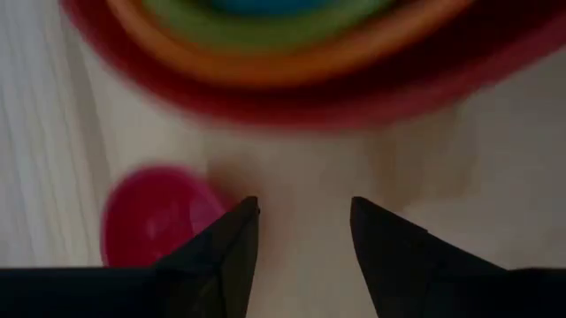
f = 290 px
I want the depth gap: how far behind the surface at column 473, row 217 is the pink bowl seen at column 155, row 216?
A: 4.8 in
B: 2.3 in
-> B: 2.3 in
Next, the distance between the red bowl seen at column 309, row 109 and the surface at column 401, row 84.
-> 1.1 in
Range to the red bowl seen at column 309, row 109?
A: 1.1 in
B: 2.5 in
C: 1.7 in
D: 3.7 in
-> D: 3.7 in
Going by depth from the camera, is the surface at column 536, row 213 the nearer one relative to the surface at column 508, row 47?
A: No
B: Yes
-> A: No
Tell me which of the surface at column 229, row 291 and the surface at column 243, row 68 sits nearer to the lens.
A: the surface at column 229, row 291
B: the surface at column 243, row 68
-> A: the surface at column 229, row 291
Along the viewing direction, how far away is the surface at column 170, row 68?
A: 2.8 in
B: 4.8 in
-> B: 4.8 in
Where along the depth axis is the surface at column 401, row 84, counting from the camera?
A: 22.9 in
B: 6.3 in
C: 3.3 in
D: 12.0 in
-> C: 3.3 in
